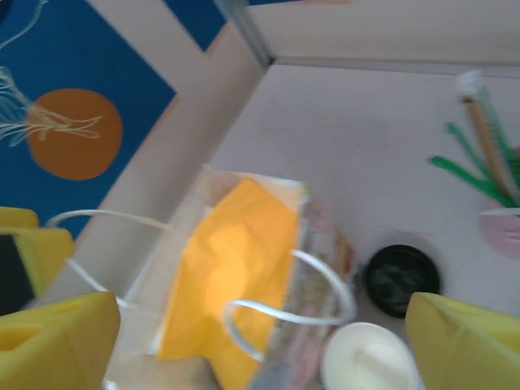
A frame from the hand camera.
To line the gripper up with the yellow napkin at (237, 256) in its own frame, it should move 0.025 meters left and 0.136 meters down.
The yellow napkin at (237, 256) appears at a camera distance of 0.335 meters.
